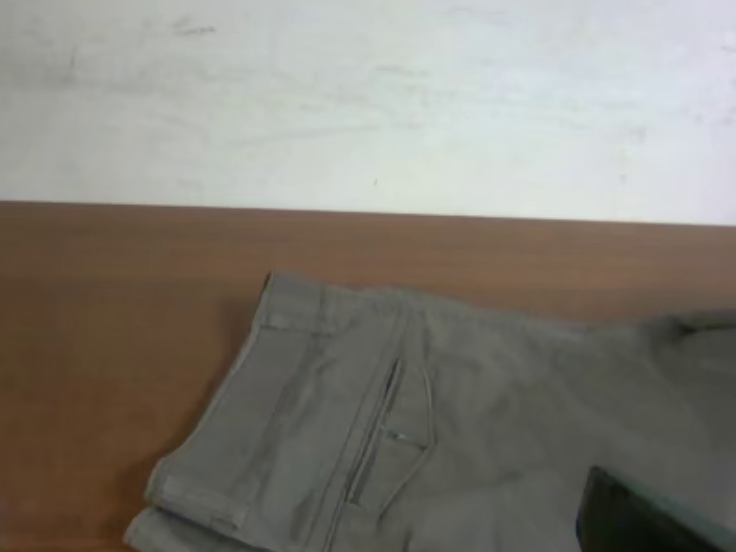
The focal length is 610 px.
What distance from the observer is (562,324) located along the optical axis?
490 millimetres

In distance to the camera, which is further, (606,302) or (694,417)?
(606,302)

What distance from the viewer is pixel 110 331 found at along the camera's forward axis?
403mm

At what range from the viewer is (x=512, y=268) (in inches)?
22.31

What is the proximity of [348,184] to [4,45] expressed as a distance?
0.34m

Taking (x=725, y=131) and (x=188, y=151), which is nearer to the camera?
(x=188, y=151)

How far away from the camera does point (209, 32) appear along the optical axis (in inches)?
20.85

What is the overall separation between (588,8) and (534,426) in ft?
1.33

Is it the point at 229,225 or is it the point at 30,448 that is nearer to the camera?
the point at 30,448

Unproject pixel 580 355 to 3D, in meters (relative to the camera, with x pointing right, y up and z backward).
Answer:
(0.152, -0.058, -0.459)

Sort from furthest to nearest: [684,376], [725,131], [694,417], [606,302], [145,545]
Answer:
1. [725,131]
2. [606,302]
3. [684,376]
4. [694,417]
5. [145,545]

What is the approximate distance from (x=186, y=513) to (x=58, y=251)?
0.30 m

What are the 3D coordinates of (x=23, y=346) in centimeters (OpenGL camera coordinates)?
(-22.9, -4.7, -37.5)

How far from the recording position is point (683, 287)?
579mm

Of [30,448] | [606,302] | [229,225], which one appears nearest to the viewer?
[30,448]

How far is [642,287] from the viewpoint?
22.40 inches

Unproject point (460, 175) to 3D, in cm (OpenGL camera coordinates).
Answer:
(9.2, 10.3, -64.1)

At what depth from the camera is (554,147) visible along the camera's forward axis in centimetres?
64.6

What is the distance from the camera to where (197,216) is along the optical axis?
1.908 feet

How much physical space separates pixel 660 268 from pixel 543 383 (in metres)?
0.25

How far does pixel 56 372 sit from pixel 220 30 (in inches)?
13.21

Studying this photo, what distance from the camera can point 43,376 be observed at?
353mm

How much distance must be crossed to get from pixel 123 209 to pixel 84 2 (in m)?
0.19
